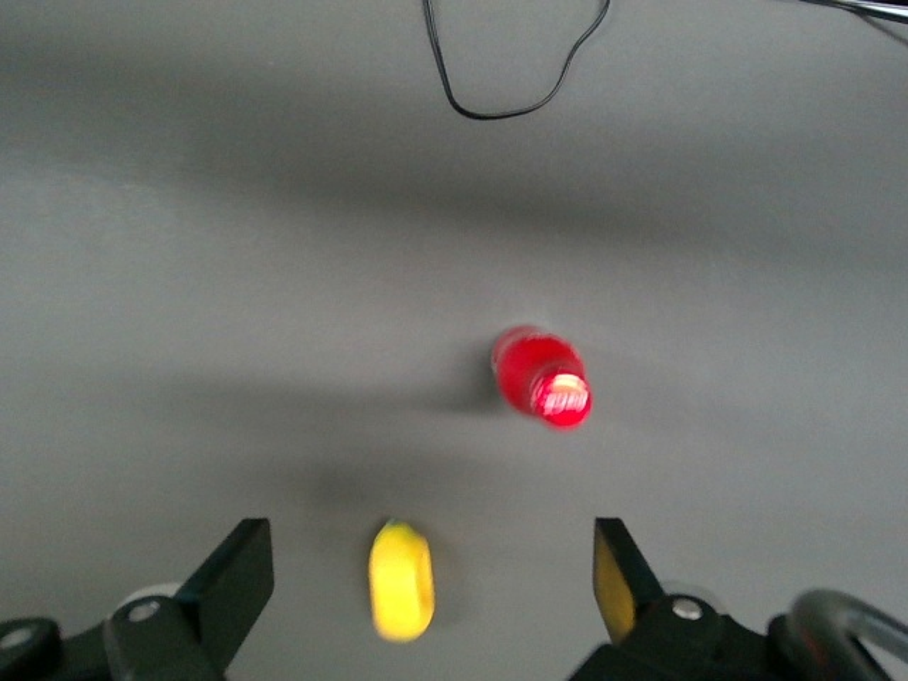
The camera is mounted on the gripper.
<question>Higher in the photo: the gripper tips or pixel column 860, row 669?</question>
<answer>the gripper tips</answer>
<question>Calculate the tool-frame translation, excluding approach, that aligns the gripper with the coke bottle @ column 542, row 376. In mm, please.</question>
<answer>right: 48, then up: 23</answer>
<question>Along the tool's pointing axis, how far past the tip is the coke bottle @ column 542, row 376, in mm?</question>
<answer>108</answer>
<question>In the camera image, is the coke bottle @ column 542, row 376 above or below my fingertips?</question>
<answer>above</answer>
